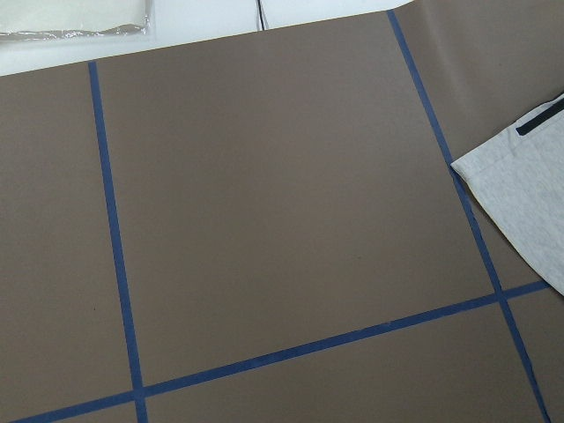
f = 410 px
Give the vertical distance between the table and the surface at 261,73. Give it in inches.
0.0 inches
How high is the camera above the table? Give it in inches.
18.0 inches
